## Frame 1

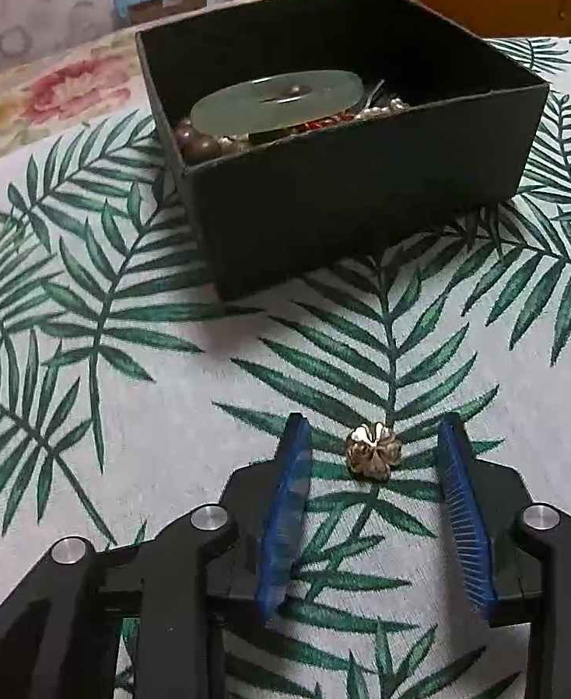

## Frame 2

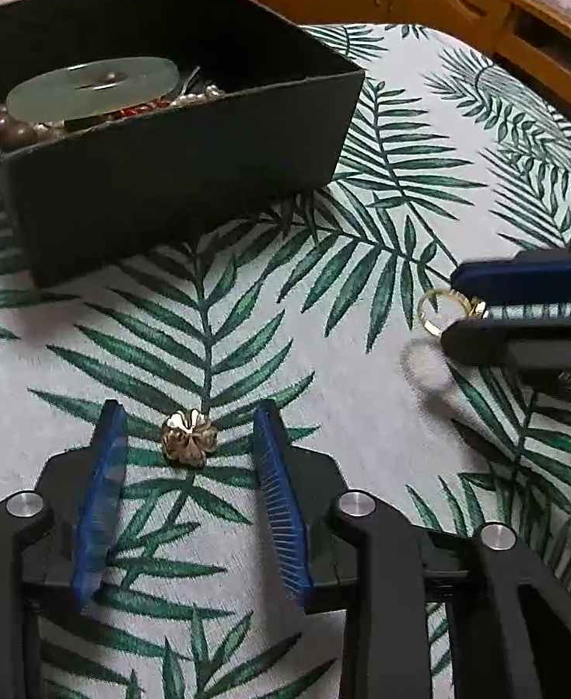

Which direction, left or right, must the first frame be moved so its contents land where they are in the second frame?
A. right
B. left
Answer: B
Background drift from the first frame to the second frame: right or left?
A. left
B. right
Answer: A
